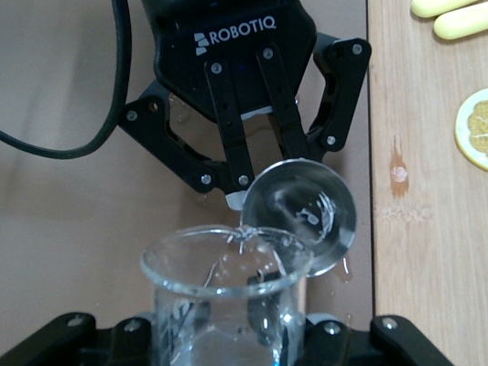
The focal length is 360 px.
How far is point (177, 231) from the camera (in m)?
0.283
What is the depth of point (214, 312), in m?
0.101
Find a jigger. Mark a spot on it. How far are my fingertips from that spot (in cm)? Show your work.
Where the fingertips would meet: at (240, 296), depth ~ 16.4 cm
Jigger: at (301, 211), depth ~ 15.2 cm
Forward = object depth - fingertip depth = 15.2 - 16.4 = -1.2 cm
Right of the fingertips ~ 2.7 cm
Down from the fingertips ~ -4.1 cm
Straight-line distance = sqrt(forward**2 + right**2 + down**2) = sqrt((-1.2)**2 + 2.7**2 + (-4.1)**2) = 5.1 cm
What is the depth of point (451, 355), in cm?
19.7
